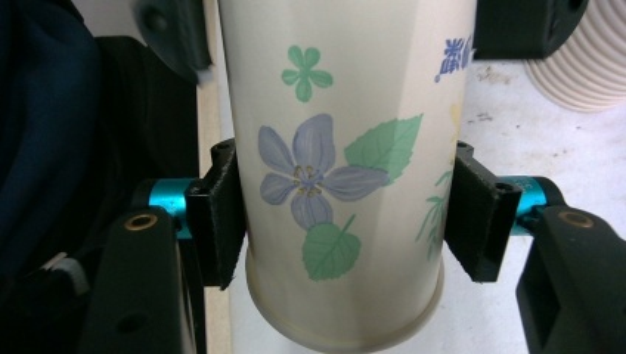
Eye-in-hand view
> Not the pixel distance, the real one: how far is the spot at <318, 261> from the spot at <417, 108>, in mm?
44 millimeters
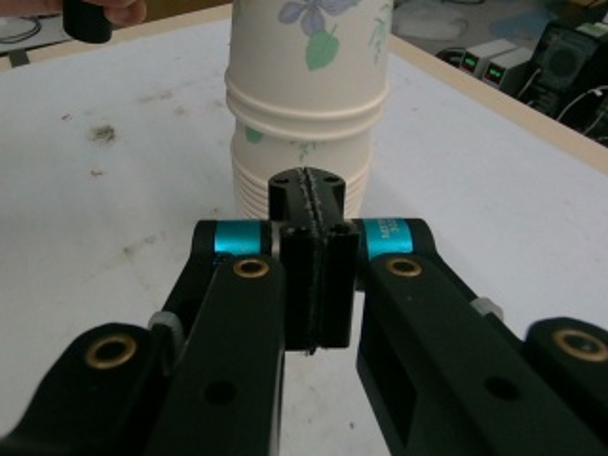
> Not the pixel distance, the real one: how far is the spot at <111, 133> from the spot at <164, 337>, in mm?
349 millimeters
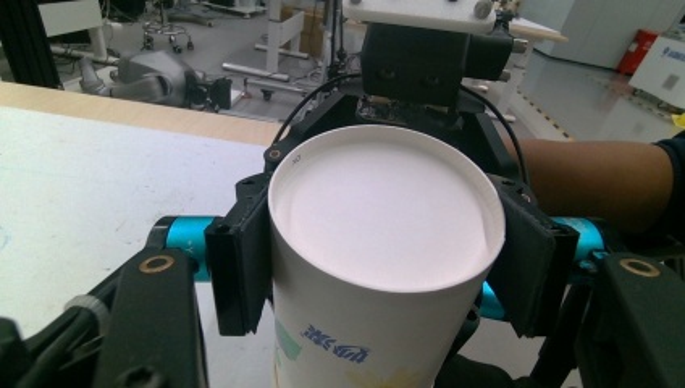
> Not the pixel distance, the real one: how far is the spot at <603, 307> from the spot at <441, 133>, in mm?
107 millimeters
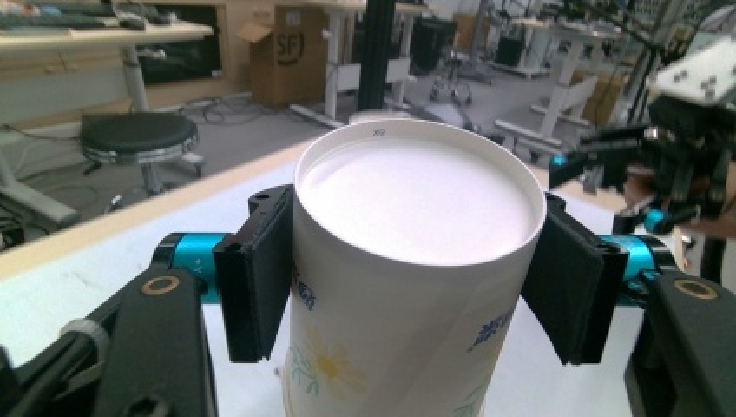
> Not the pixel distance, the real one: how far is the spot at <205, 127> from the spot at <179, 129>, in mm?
1192 millimeters
